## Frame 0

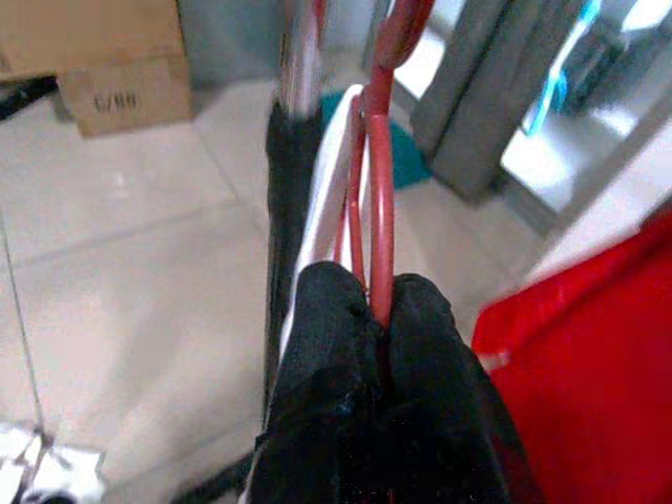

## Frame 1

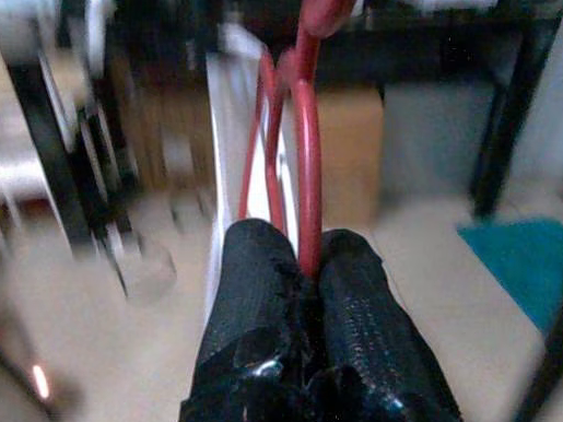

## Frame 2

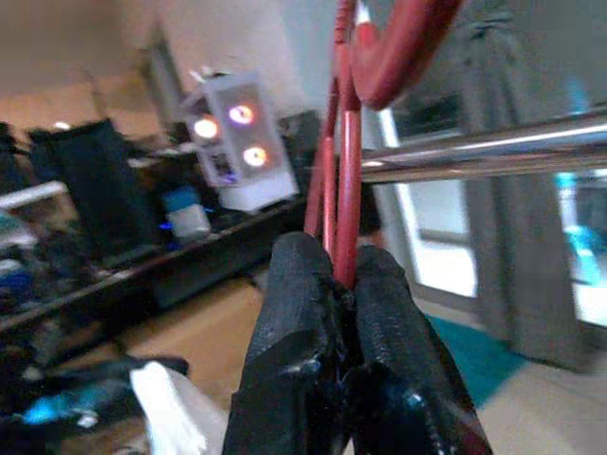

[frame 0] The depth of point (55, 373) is 852 millimetres.
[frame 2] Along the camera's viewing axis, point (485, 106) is 997 millimetres out.
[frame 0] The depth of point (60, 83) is 1118 millimetres.
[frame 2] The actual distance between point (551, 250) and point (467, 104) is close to 444 millimetres.
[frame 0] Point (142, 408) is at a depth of 834 millimetres.
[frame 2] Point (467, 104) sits 1033 millimetres from the camera.
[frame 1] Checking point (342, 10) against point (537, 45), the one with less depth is point (342, 10).
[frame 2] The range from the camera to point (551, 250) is 971 millimetres.
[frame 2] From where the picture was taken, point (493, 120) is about 984 millimetres away.
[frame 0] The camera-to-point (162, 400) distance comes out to 849 millimetres.
